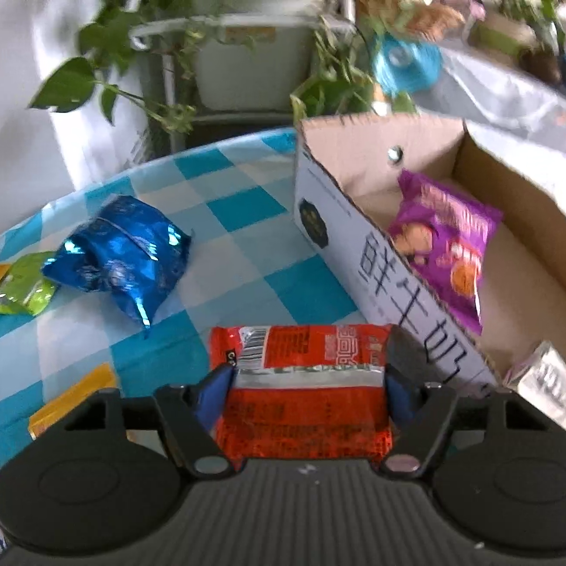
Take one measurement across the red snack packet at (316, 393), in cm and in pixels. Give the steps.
Physical span ≈ 6.1 cm
Opposite edges: (228, 395), (384, 392)
Apparent span = √((384 - 228)² + (395 - 392)²) = 156 px
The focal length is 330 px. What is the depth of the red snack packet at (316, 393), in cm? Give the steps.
Depth = focal length × physical span / apparent span = 330 × 6.1 / 156 = 12.9 cm
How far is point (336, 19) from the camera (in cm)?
22.0
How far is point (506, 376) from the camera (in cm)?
16.9
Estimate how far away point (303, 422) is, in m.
0.12
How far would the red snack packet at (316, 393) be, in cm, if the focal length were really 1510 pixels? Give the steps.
Depth = focal length × physical span / apparent span = 1510 × 6.1 / 156 = 59.0 cm
